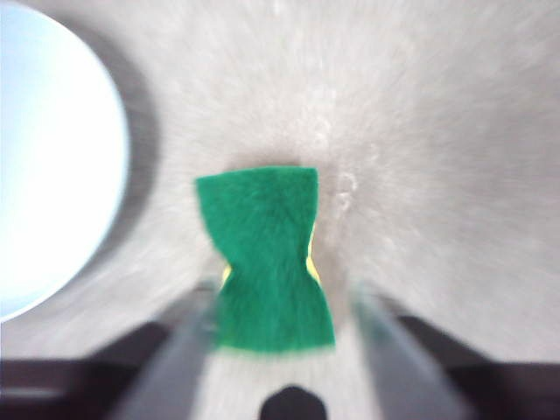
Tell me if the cloth at 267,258 is nearer to the camera than 37 cm.
Options: Yes | No
Yes
dist pixel 129,275 to the cloth at 267,258?
Options: 18.7 cm | 67.8 cm | 35.6 cm | 9.8 cm
9.8 cm
Of pixel 213,234 and pixel 129,275, which lies nearer to the camera?
Options: pixel 213,234 | pixel 129,275
pixel 213,234
Range to pixel 526,232?
Options: 45.9 cm | 22.9 cm
22.9 cm
How far is it from pixel 213,234 over to pixel 255,323?
Options: 2.4 cm | 0.5 cm | 5.2 cm | 1.2 cm
5.2 cm
What's the camera's distance to pixel 519,303?
Options: 10.4 cm | 22.5 cm | 7.0 cm | 15.3 cm
22.5 cm
From where this photo was taken, how far away is pixel 488,311?
Options: 22.7 cm | 32.5 cm | 66.7 cm | 46.5 cm
22.7 cm
